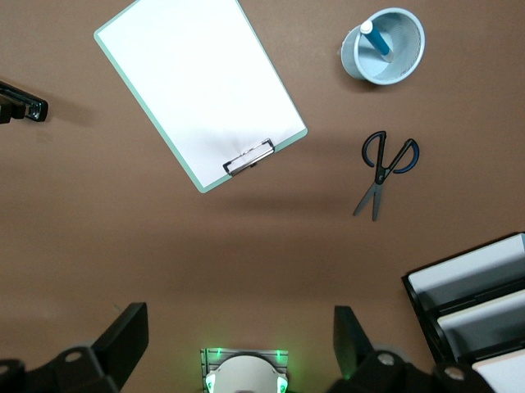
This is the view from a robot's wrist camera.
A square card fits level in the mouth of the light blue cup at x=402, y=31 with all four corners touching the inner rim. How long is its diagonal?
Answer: 8.2 cm.
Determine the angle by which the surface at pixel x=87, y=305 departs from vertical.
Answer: 90 deg.
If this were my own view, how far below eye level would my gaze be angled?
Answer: 71 deg.
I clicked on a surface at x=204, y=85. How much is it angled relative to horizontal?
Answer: 0 deg.
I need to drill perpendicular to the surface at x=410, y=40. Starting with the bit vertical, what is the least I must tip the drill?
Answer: 88 deg.
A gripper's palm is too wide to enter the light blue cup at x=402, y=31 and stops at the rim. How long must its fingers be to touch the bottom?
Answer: 9.3 cm.
